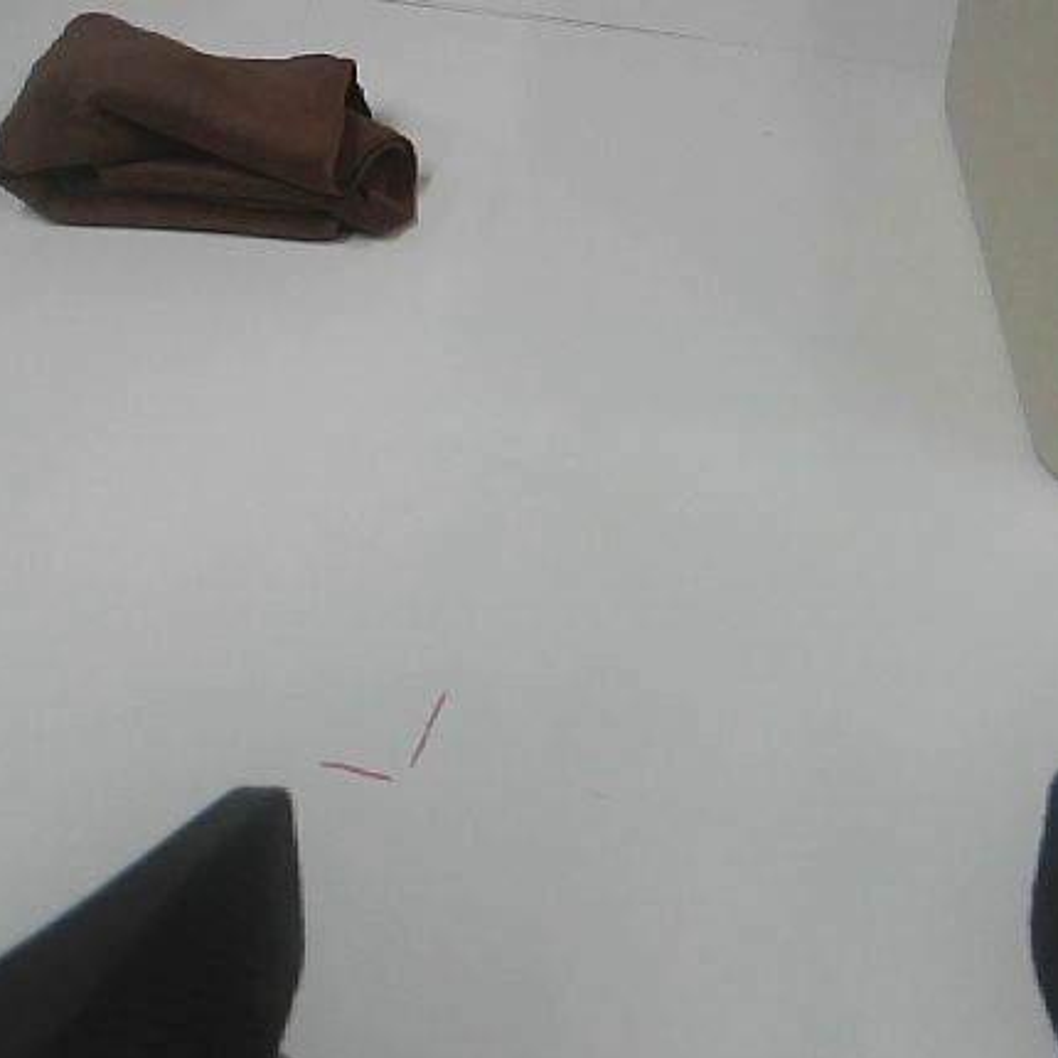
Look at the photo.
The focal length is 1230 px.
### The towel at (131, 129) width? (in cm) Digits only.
7

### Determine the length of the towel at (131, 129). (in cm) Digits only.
17

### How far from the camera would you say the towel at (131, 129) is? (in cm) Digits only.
54

